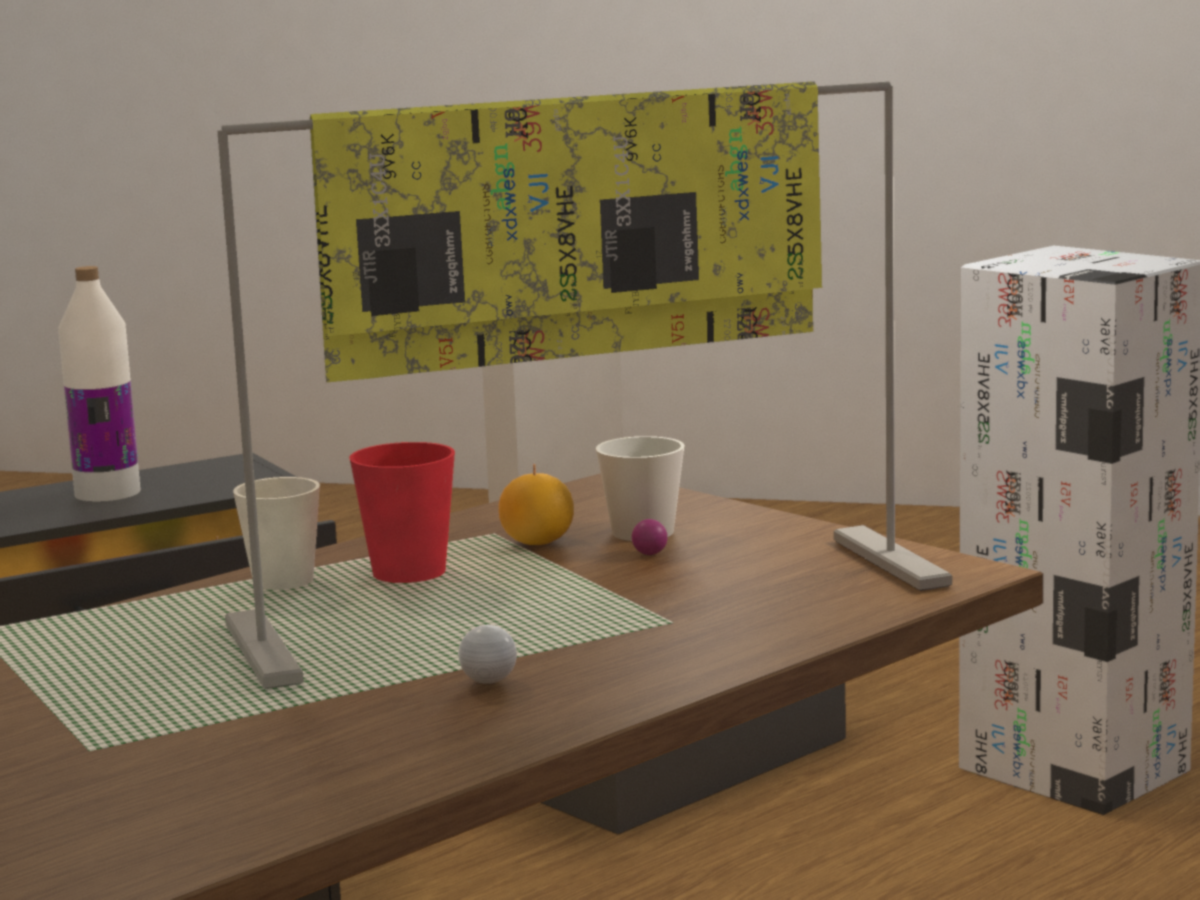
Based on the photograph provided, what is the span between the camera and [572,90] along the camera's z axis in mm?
5076

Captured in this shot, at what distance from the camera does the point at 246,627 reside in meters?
1.672

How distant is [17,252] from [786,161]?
4240 mm

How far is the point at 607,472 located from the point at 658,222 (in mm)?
306

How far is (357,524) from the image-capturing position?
5.105 m

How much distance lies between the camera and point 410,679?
1.578 m

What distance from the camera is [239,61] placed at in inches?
208.12

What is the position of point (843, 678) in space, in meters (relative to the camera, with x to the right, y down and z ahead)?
(0.184, 0.173, 1.619)

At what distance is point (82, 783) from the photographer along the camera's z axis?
4.616 feet

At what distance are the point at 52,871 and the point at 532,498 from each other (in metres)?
0.688

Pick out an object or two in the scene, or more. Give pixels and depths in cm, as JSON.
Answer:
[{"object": "ball", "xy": [487, 654], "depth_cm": 154.1}]

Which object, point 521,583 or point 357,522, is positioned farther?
point 357,522

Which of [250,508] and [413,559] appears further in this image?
[413,559]

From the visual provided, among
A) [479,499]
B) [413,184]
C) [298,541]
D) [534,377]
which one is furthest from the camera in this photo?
[479,499]

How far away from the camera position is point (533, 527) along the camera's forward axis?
187.7 centimetres

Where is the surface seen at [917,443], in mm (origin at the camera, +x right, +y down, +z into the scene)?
(750, -15, 5056)

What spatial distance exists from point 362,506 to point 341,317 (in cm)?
25.3

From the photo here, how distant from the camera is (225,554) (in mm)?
2742
